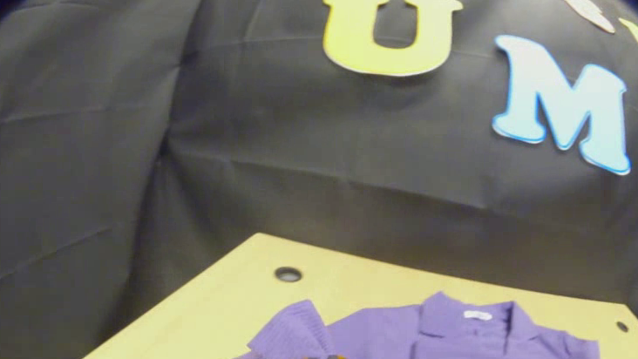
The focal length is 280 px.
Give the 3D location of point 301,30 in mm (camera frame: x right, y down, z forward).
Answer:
(-50, -486, 684)

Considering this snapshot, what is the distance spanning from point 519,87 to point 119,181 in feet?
3.665

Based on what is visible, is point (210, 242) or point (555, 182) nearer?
point (555, 182)

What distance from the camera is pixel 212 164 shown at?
78.9cm

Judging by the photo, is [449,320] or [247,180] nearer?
[449,320]

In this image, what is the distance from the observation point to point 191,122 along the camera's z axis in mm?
809

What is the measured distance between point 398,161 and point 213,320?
0.518 m

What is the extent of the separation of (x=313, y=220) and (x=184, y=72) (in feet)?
2.339

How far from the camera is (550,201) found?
48.8 cm

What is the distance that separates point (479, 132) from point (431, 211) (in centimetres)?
23.7

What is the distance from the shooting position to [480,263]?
56.4 centimetres

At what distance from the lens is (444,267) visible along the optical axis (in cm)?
59.5

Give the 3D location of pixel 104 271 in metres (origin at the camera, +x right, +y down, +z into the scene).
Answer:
(-0.678, 0.282, 0.635)

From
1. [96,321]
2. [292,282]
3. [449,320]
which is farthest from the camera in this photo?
[96,321]

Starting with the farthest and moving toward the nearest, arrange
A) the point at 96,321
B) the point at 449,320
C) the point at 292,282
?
the point at 96,321
the point at 292,282
the point at 449,320

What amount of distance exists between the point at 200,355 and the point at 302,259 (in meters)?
0.347

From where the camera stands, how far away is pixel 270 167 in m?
0.721

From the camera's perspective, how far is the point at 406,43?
608mm

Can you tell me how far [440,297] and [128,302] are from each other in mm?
976

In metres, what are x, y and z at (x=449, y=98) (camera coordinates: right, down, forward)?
(0.292, -0.223, 0.571)

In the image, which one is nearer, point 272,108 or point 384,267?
point 384,267

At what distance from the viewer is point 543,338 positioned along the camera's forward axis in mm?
292

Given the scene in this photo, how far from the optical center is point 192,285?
421 mm
